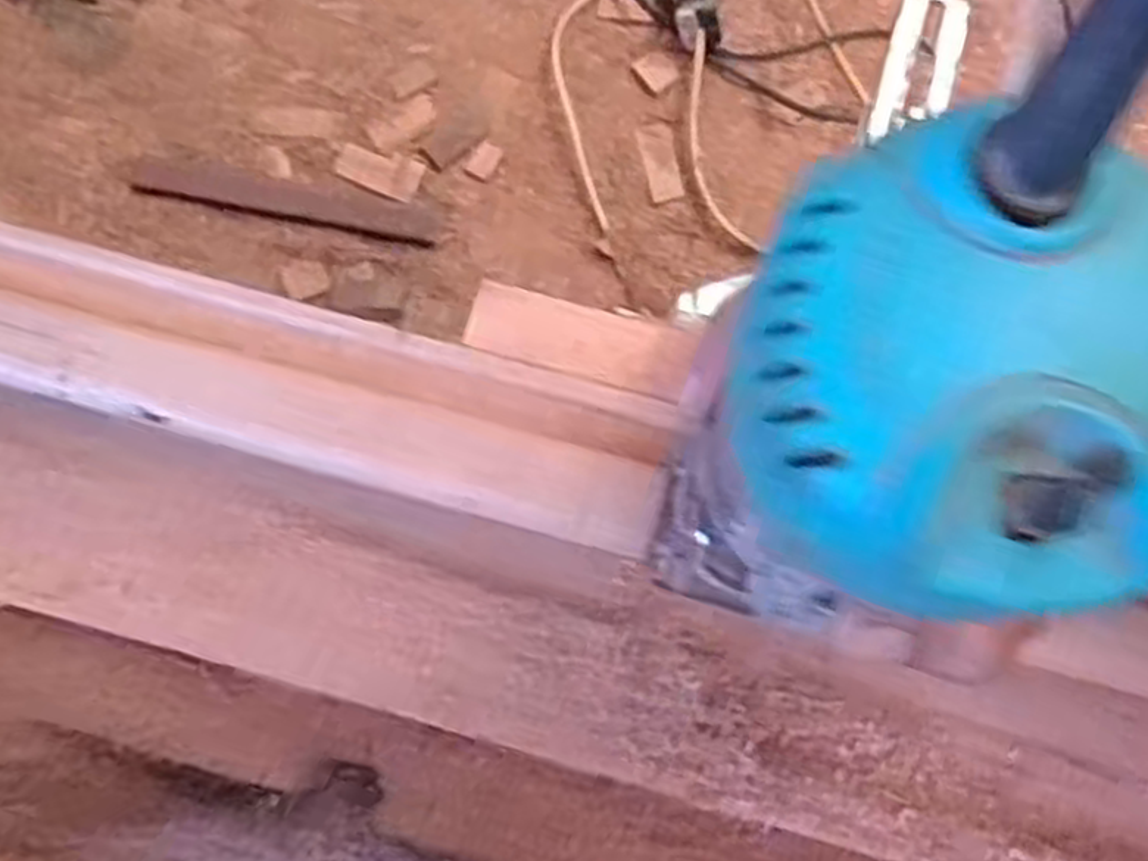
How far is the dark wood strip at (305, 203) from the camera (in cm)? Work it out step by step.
Endpoints: (132, 167), (442, 227)
True size ≈ 32.6 cm
Apparent size = sqrt((442 - 132)^2 + (227 - 167)^2) = 316 px
Focal length ≈ 1130 px
Distance = focal length * true size / apparent size = 1130 * 32.6 / 316 = 116.6 cm
